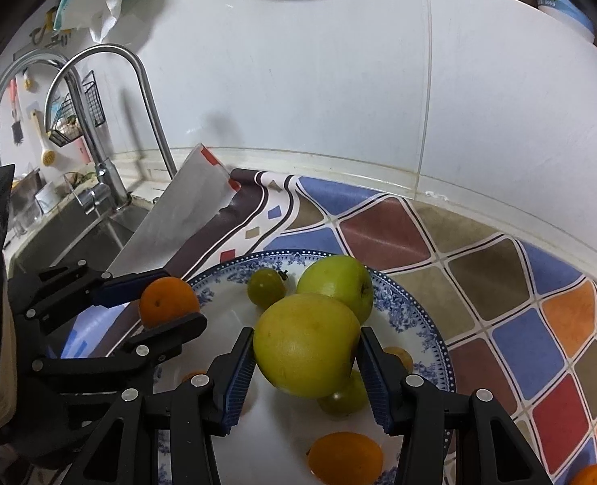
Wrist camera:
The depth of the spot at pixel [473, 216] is 173 millimeters.
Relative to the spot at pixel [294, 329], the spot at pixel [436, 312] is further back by 72 millimeters.
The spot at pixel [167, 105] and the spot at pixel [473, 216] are 416 millimeters apart.
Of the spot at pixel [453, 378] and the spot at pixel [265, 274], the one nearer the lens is the spot at pixel [453, 378].
